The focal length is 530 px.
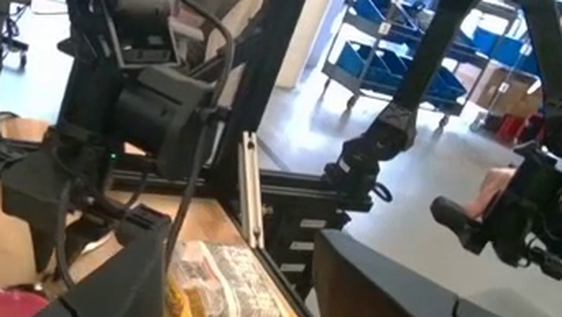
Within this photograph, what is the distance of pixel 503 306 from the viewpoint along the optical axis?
945 mm

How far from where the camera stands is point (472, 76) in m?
5.315

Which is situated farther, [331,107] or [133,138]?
[331,107]

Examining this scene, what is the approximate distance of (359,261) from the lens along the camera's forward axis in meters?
0.091

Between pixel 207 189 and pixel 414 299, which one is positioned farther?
pixel 207 189

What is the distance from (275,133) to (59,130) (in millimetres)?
3077

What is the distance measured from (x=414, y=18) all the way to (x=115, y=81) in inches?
175.09

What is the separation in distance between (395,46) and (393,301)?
184.95 inches

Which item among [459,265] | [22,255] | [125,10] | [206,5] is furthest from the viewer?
[459,265]

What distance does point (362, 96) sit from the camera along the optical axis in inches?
185.04

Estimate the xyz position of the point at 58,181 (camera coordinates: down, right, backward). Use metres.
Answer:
(0.017, -0.169, -0.385)

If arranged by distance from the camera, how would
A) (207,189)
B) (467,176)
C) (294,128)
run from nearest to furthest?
(207,189) < (294,128) < (467,176)

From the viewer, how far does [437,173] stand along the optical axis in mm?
4199

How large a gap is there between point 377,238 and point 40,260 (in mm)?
2521

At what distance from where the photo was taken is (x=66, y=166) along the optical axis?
1.296 feet

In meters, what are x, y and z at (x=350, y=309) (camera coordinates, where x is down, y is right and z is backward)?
(0.025, 0.011, -0.091)

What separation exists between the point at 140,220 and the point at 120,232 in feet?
0.060

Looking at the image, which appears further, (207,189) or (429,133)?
(429,133)

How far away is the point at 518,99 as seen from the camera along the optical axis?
527.9 centimetres

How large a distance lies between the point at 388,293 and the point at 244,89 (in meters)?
0.613

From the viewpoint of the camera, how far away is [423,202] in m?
3.522

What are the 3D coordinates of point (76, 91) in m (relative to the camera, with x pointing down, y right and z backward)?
(-0.053, -0.160, -0.399)

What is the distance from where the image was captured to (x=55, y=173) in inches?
15.39
